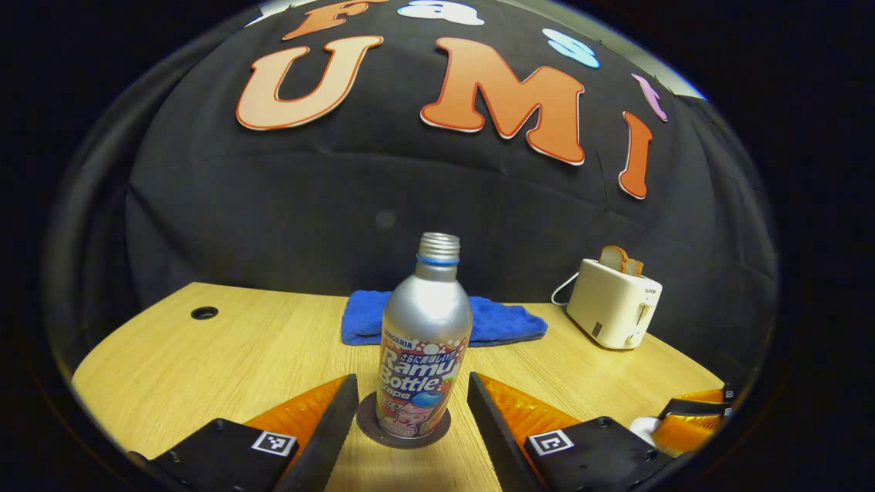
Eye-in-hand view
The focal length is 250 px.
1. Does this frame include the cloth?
Yes
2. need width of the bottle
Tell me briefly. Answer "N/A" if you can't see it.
Looks like 6.0 cm.
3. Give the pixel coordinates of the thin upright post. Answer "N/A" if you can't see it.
N/A
